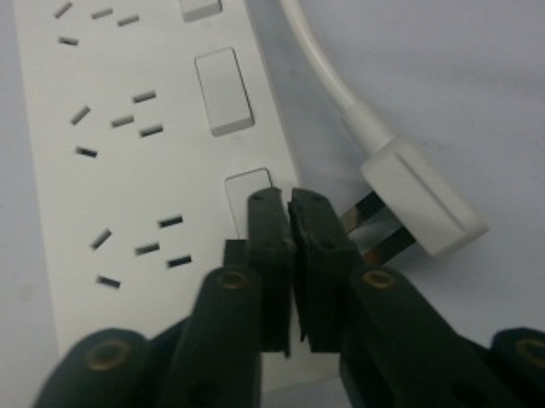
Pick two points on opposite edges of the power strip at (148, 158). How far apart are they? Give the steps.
True size ≈ 8.5 cm
Opposite edges: (35, 173), (284, 141)
Size in the image = √((284 − 35)² + (173 − 141)²) = 251 px
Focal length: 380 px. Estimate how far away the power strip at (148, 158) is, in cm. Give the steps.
Depth = focal length × true size / size in the image = 380 × 8.5 / 251 = 12.9 cm
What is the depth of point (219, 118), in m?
0.12
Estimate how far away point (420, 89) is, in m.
0.14
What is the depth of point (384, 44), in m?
0.15
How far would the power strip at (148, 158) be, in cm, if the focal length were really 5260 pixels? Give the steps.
Depth = focal length × true size / size in the image = 5260 × 8.5 / 251 = 178.1 cm
